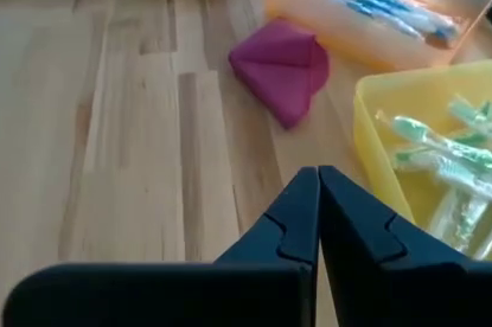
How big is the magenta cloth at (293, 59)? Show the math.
Actual size ≈ 9.1 cm
Edge pixels: (255, 95), (315, 40)
Size in pixels = √((315 − 255)² + (95 − 40)²) = 81 px
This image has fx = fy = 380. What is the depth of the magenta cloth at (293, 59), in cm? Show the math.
Depth = focal length × actual size / size in pixels = 380 × 9.1 / 81 = 42.7 cm
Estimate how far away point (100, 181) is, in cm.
33.7
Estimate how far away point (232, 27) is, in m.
0.481
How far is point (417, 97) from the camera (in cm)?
35.8
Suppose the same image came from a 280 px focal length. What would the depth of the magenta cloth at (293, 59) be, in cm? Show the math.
Depth = focal length × actual size / size in pixels = 280 × 9.1 / 81 = 31.5 cm
